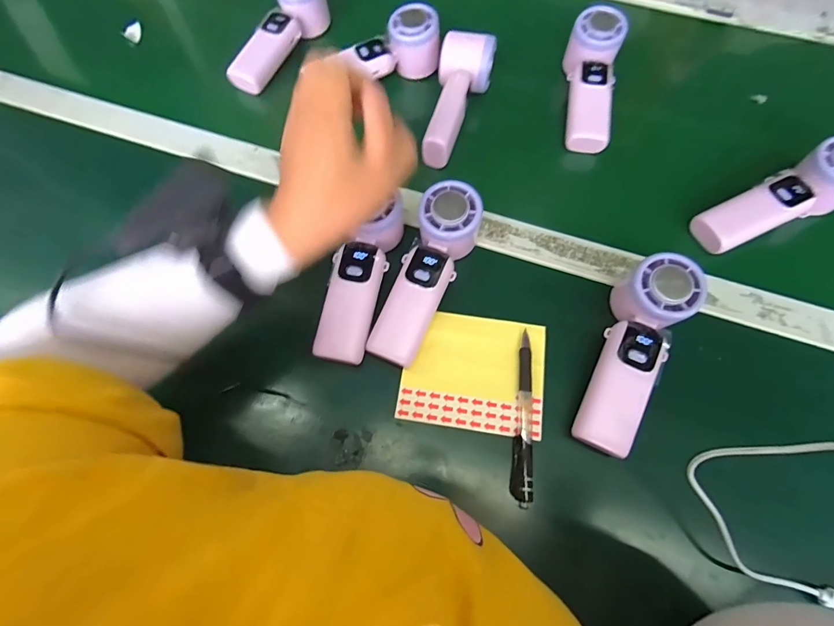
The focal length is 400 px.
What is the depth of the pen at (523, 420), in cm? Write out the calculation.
Edges: (523, 332), (523, 507)
Actual size across the line of sight: about 14.4 cm
Apparent size = 507 - 332 = 175 px
Depth = focal length * actual size / apparent size = 400 * 14.4 / 175 = 32.9 cm
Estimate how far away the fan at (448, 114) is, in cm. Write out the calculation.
Edges: (471, 32), (443, 167)
Actual size across the line of sight: about 15.0 cm
Apparent size = sqrt((471 - 443)^2 + (167 - 32)^2) = 138 px
Depth = focal length * actual size / apparent size = 400 * 15.0 / 138 = 43.5 cm
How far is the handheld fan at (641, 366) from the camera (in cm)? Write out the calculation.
Edges: (680, 254), (585, 444)
Actual size across the line of sight: about 17.6 cm
Apparent size = sqrt((680 - 585)^2 + (444 - 254)^2) = 212 px
Depth = focal length * actual size / apparent size = 400 * 17.6 / 212 = 33.2 cm
